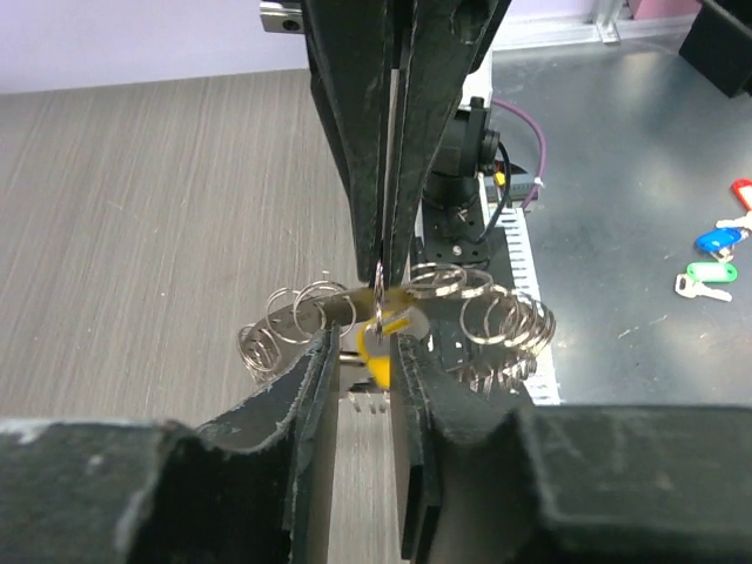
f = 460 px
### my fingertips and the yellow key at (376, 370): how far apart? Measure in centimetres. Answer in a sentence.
Measured at the fingertips, my distance to the yellow key at (376, 370) is 1.6 centimetres.

